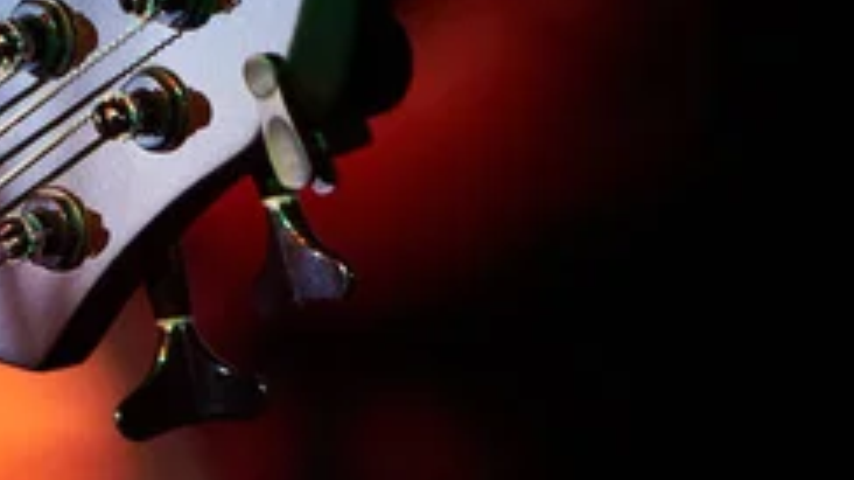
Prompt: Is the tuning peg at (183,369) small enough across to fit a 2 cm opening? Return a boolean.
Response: false

